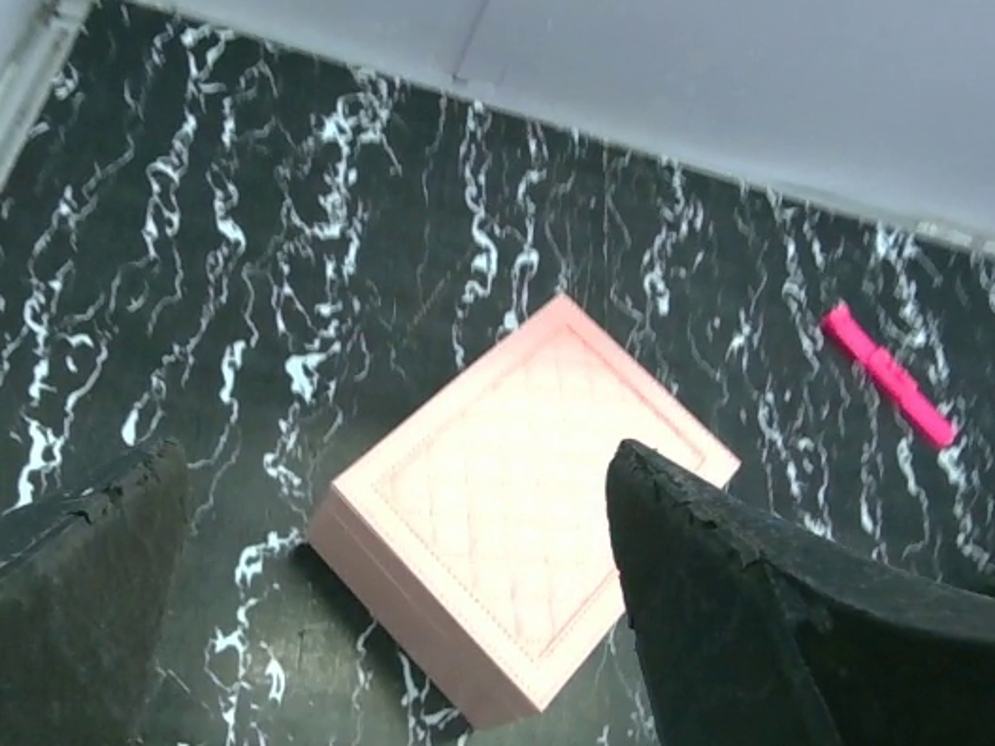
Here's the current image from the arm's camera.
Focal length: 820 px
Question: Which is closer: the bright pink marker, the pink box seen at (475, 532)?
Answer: the pink box

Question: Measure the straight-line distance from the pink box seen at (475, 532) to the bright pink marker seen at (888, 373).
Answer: approx. 51.8cm

